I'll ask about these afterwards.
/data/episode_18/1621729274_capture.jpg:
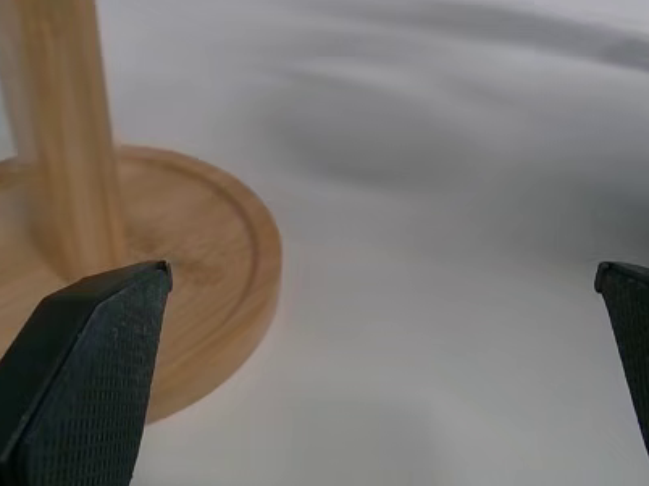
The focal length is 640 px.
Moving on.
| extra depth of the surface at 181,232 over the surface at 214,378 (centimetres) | 3.6 |
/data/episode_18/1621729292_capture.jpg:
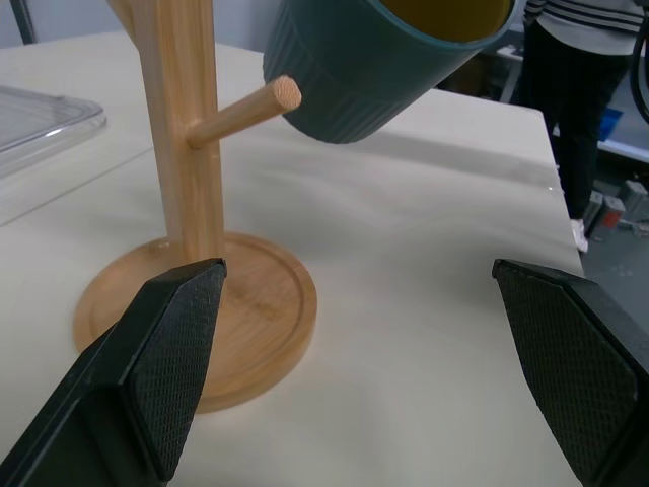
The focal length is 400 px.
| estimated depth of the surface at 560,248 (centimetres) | 32.6 |
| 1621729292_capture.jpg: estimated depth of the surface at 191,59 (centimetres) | 14.3 |
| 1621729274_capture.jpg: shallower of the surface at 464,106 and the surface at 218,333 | surface at 218,333 |
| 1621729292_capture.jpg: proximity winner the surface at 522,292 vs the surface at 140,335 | surface at 140,335 |
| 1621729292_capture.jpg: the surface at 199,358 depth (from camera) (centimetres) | 8.4 |
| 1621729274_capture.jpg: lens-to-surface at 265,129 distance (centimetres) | 29.9 |
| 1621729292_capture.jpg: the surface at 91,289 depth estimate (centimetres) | 21.3 |
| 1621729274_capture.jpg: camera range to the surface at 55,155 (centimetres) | 15.9 |
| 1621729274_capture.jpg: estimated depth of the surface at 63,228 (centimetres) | 17.1 |
